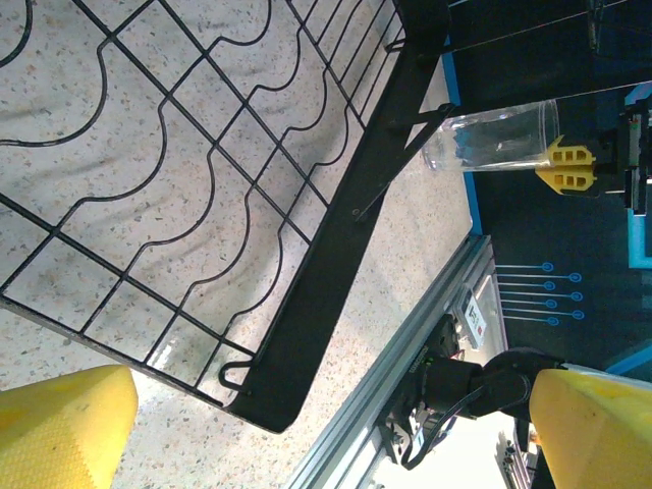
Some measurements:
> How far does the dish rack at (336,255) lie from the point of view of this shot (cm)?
27.5 cm
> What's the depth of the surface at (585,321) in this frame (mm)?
663 mm
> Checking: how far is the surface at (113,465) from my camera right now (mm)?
86 mm
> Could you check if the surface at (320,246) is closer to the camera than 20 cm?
No
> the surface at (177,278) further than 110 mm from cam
Yes
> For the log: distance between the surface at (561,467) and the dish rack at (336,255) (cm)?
20.1 cm
